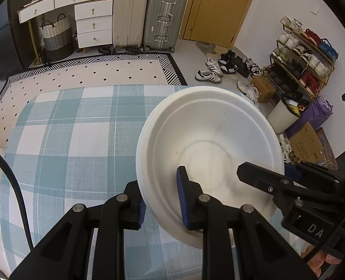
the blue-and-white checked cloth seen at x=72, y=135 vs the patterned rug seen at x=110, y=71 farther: The patterned rug
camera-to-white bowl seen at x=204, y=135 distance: 14.9 cm
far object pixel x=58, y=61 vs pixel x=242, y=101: Pixel x=58, y=61
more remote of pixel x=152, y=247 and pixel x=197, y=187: Pixel x=152, y=247
